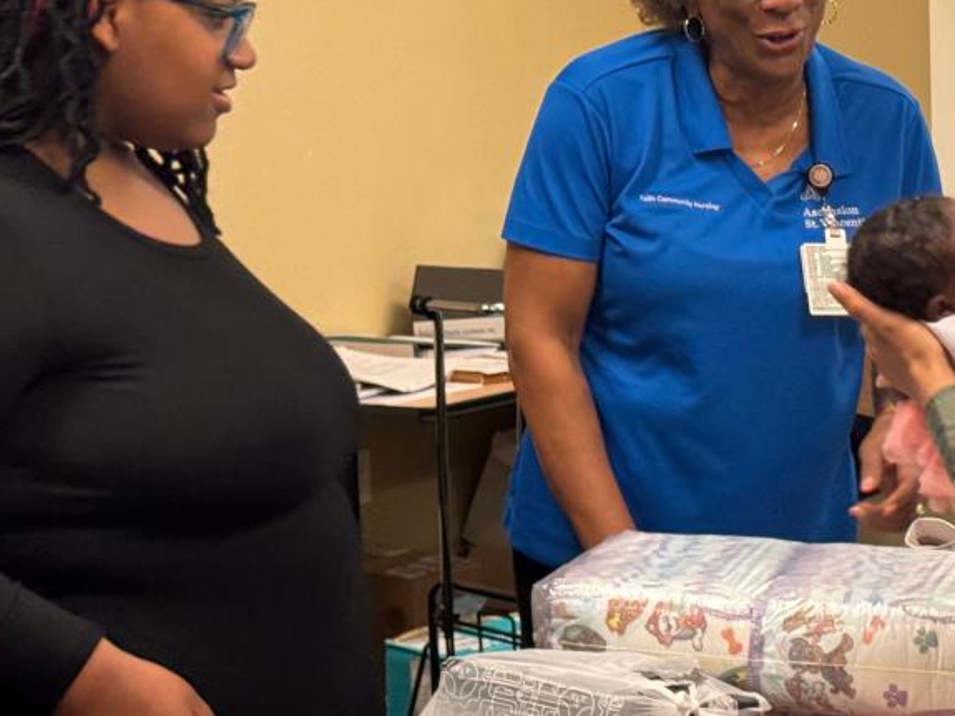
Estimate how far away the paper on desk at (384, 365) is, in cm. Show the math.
Endpoints: (337, 354), (434, 370)
True size ≈ 20.2 cm
Apparent size = √((434 − 337)² + (370 − 354)²) = 98 px
Focal length ≈ 1950 px
Distance from the camera = focal length × true size / apparent size = 1950 × 20.2 / 98 = 401.9 cm
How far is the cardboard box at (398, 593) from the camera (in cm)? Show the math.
Endpoints: (395, 550), (395, 637)
True size ≈ 19.6 cm
Apparent size = 637 − 550 = 87 px
Distance from the camera = focal length × true size / apparent size = 1950 × 19.6 / 87 = 439.3 cm
